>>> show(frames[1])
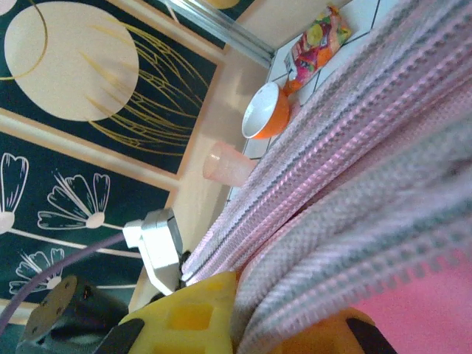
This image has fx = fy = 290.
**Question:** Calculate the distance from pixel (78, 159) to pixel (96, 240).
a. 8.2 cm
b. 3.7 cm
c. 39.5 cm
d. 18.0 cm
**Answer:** d

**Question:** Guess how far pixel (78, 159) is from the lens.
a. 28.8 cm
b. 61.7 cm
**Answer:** b

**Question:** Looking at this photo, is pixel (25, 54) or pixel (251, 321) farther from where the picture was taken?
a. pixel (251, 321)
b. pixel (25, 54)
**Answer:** b

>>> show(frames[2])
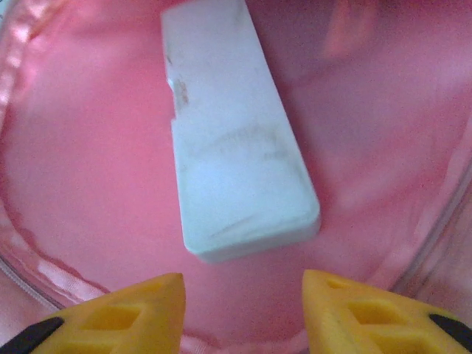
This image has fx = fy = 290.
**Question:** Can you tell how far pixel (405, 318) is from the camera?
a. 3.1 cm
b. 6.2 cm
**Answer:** b

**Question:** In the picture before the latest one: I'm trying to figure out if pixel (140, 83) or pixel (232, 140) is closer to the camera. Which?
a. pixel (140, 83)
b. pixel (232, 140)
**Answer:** a

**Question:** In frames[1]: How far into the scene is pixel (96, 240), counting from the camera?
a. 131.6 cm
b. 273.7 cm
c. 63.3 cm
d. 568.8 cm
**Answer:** c

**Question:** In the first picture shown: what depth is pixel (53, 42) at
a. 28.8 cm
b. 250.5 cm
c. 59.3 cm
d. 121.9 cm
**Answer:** c

